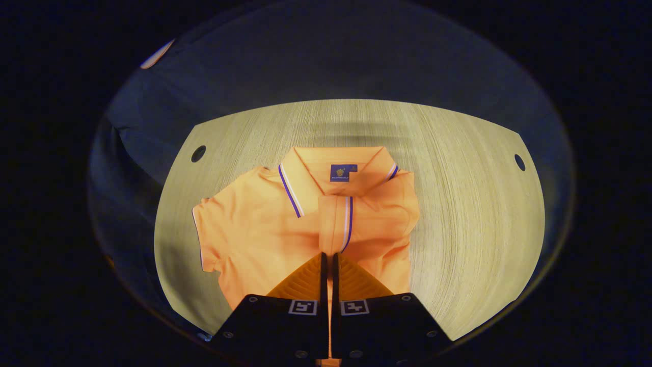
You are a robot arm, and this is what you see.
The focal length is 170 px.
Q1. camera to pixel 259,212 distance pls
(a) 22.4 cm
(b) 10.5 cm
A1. (a) 22.4 cm

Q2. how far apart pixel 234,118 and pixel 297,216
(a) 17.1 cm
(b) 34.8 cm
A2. (b) 34.8 cm

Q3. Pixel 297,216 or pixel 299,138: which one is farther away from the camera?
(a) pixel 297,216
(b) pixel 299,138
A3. (b) pixel 299,138

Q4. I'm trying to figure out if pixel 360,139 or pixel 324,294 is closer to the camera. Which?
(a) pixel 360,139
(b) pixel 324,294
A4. (b) pixel 324,294

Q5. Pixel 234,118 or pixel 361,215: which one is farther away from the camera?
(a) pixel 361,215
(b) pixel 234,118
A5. (b) pixel 234,118

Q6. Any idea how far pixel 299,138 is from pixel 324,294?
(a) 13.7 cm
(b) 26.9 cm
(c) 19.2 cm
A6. (b) 26.9 cm

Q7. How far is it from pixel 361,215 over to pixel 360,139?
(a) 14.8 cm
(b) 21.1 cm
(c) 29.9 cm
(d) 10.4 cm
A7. (a) 14.8 cm

